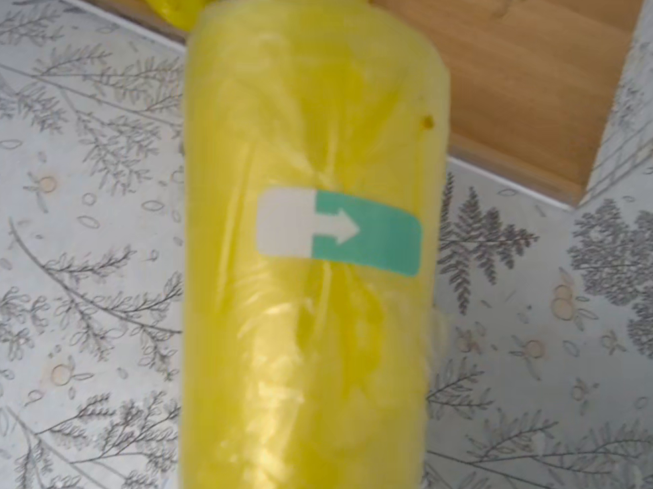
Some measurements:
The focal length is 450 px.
**Length of the teal arrow sticker (m)?**
0.027 m

**From where this photo was taken, how far away is the yellow roll seen at (317, 85) (m)?**
0.070 m

**Please report the distance between the lens and the teal arrow sticker. I need it in m.**
0.068 m

**What is the true 3D distance from the yellow roll seen at (317, 85) to the teal arrow sticker seen at (321, 225) (m)?**
0.021 m

